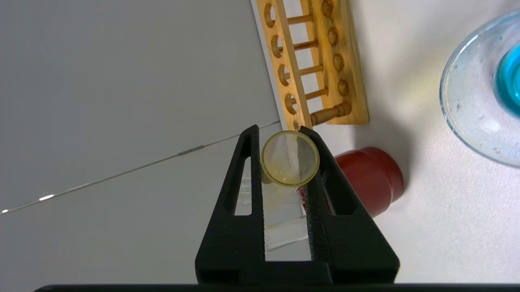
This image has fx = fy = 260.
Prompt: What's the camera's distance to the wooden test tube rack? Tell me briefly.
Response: I'd estimate 309 mm.

